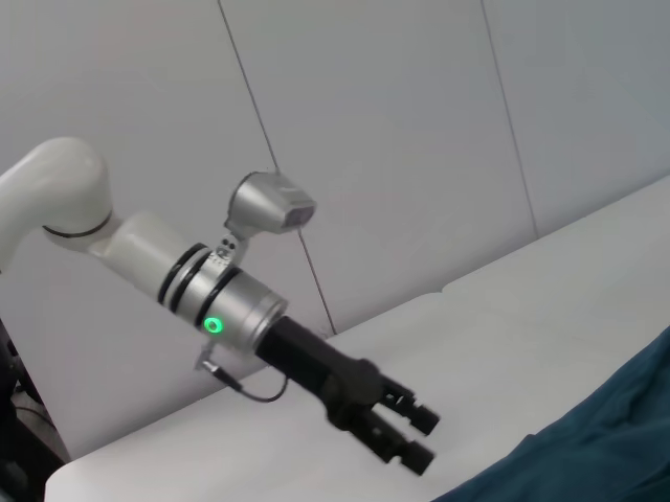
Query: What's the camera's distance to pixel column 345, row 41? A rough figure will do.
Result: 87cm
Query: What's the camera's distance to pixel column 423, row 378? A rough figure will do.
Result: 72cm
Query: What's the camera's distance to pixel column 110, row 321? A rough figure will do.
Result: 83cm
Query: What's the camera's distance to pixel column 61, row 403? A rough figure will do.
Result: 82cm
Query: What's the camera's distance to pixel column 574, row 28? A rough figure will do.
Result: 98cm
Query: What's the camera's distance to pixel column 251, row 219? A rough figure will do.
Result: 54cm
